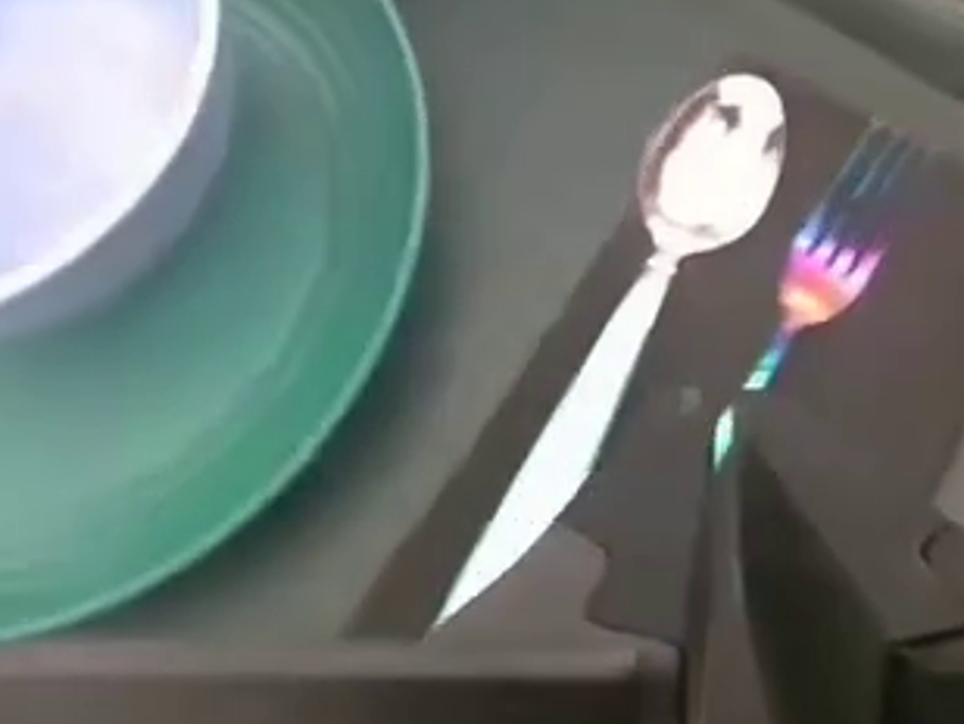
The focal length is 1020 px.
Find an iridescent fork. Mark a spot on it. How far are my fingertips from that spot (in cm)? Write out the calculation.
Where the fingertips would meet: at (726, 457), depth ≈ 10.9 cm
Iridescent fork: at (837, 248), depth ≈ 31.0 cm
Forward = object depth - fingertip depth = 31.0 - 10.9 = 20.1 cm
Right of the fingertips ≈ 5.3 cm
Down from the fingertips ≈ -2.9 cm
Straight-line distance = sqrt(forward^2 + right^2 + down^2) = sqrt(20.1^2 + 5.3^2 + (-2.9)^2) = 21.0 cm
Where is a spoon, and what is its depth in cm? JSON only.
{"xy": [712, 157], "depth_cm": 32.1}
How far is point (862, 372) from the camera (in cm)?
29.6
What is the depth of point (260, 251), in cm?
31.3
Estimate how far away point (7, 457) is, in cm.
29.4
